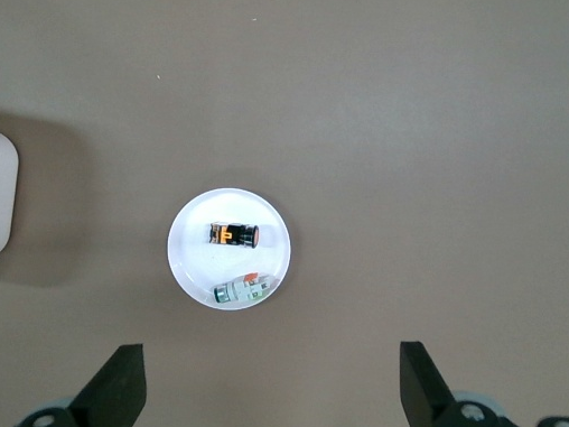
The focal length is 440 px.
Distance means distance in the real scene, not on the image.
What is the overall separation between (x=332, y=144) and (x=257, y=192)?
0.135 meters

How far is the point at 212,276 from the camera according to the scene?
2.214 ft

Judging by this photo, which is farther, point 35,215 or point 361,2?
point 35,215

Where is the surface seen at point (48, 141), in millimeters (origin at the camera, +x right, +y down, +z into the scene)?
(-359, -110, 666)

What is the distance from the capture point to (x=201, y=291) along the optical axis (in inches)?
26.44

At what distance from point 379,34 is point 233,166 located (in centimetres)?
29.3

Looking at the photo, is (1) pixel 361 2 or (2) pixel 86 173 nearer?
(1) pixel 361 2

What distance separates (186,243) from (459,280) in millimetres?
423

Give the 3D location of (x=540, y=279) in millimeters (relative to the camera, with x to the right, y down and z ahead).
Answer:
(394, 102, 654)

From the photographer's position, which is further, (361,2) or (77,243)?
(77,243)

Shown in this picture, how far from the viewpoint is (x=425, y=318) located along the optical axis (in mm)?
669

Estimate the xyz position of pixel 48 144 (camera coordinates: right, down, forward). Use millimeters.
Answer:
(-359, -107, 667)

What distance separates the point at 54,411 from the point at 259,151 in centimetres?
55.9

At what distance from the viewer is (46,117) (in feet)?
2.173

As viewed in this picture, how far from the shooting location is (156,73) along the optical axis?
64.8 cm

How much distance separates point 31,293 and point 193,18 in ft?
1.614

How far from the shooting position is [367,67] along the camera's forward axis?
0.632 metres

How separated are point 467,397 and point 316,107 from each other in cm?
50.8

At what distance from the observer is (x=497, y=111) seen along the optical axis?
0.629 meters

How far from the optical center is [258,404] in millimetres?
697

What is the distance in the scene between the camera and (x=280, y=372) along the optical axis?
690 mm
